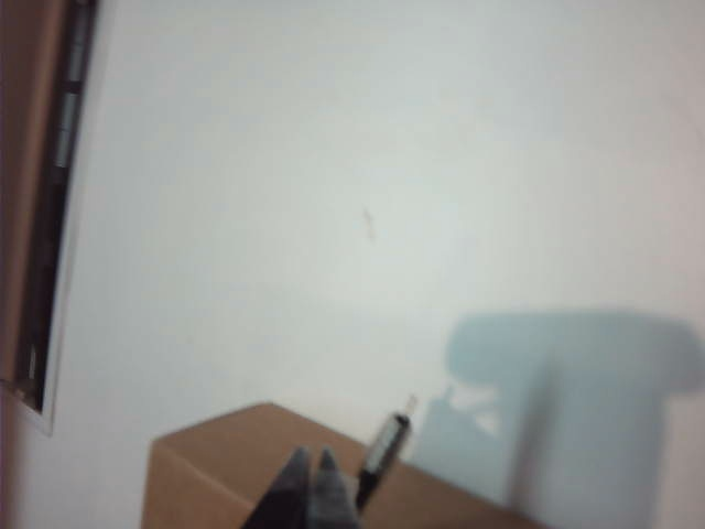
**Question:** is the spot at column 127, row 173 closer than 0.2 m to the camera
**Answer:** No

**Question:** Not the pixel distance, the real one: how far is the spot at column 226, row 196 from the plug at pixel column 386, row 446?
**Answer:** Measured in 3D, the distance from the spot at column 226, row 196 to the plug at pixel column 386, row 446 is 0.183 m.

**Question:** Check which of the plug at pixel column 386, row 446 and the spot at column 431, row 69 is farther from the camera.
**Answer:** Ranking the plug at pixel column 386, row 446 and the spot at column 431, row 69 by depth, the farther comes out as the spot at column 431, row 69.

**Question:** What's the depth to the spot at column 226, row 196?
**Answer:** The estimated depth of the spot at column 226, row 196 from the camera is 0.280 m.

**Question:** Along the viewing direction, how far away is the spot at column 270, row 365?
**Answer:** From the lens, the spot at column 270, row 365 is about 0.258 m away.

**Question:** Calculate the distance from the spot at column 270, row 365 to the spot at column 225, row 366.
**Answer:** The Euclidean distance from the spot at column 270, row 365 to the spot at column 225, row 366 measures 0.035 m.

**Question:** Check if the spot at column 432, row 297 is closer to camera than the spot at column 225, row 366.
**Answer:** Yes

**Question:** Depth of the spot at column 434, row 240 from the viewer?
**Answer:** In camera coordinates, the spot at column 434, row 240 has a depth of 0.207 m.

